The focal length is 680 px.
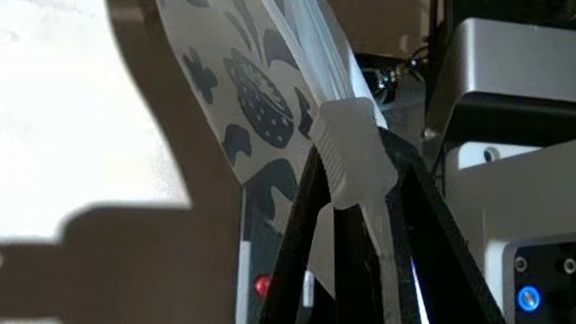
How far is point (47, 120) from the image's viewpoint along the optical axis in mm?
230

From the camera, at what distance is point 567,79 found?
448 mm

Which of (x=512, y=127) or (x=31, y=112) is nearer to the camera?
(x=31, y=112)

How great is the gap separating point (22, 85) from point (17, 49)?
1.3 centimetres

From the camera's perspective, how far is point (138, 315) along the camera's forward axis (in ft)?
0.75

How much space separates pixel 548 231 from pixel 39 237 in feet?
0.78

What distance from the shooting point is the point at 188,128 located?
24.4 cm

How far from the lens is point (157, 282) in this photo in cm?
23.2

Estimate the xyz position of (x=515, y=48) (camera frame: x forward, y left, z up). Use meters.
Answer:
(0.444, -0.151, 0.075)

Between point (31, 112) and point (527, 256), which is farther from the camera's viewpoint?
point (527, 256)

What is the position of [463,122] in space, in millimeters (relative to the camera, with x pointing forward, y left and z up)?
(444, -116, 26)

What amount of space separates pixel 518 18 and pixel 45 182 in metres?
0.34

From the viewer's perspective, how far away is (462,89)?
43.6 cm

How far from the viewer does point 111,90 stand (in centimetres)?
23.8

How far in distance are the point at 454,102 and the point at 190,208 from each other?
0.824 feet

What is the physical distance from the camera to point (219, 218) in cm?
24.2

